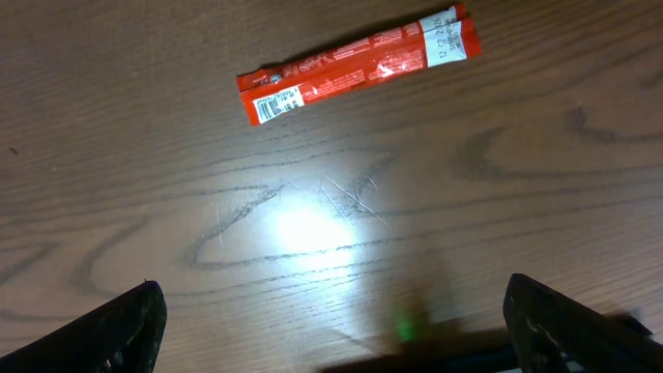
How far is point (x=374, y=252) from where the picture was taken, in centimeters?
27.3 cm
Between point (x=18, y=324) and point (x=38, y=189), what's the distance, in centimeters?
14.3 cm
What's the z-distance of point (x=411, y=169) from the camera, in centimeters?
24.8 cm
